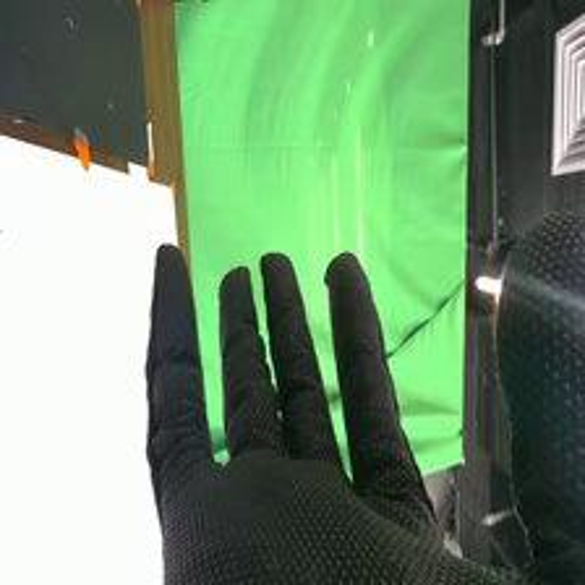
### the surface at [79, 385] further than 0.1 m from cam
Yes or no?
Yes

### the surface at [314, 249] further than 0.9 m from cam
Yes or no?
Yes

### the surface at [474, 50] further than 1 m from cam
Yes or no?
Yes

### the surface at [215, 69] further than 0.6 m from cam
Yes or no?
Yes

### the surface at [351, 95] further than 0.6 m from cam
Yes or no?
Yes

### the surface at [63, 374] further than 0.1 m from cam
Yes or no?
Yes

